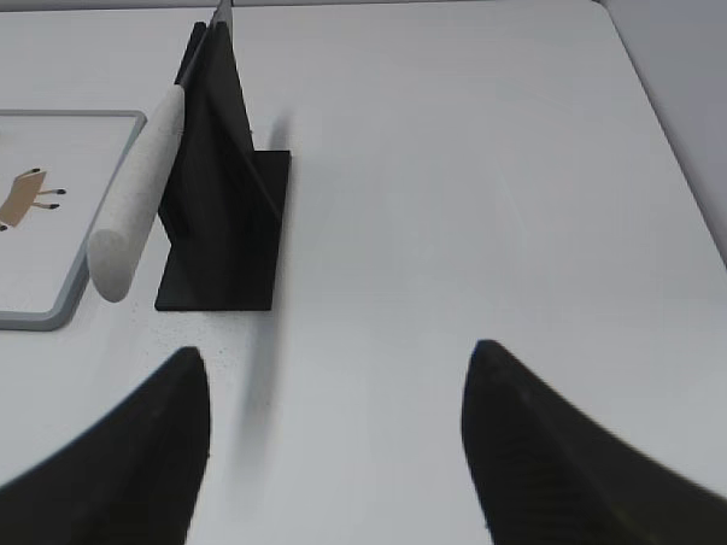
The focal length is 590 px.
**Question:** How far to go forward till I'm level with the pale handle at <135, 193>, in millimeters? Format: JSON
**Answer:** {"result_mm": 152}

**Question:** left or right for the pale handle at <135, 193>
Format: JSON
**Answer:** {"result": "left"}

